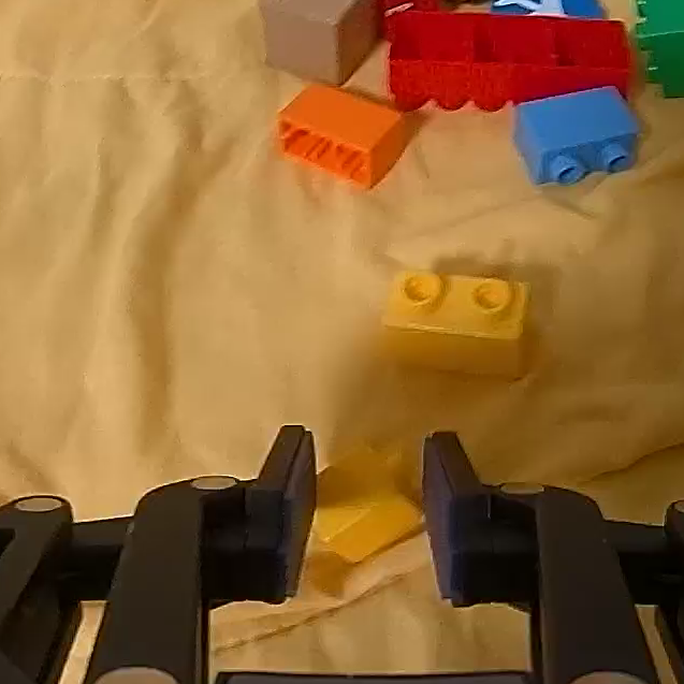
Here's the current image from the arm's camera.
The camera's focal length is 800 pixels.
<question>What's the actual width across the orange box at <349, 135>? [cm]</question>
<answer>About 2.2 cm</answer>
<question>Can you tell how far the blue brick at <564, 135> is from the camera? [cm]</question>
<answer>About 21.0 cm</answer>
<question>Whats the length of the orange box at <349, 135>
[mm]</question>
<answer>About 34 mm</answer>
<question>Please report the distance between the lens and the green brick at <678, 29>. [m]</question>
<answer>About 0.216 m</answer>
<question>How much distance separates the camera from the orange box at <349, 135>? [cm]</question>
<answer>About 21.2 cm</answer>
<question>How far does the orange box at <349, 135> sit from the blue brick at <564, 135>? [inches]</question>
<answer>About 2.3 in</answer>
